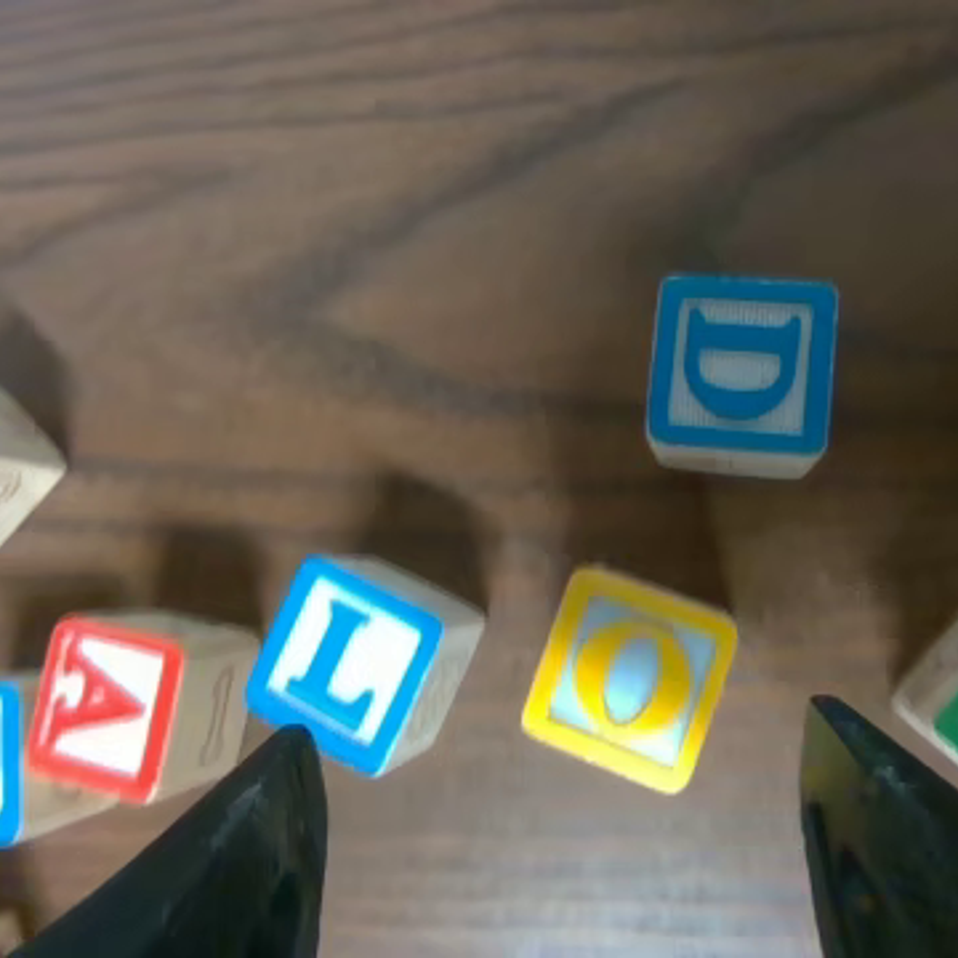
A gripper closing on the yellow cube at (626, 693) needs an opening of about 2.9 centimetres.
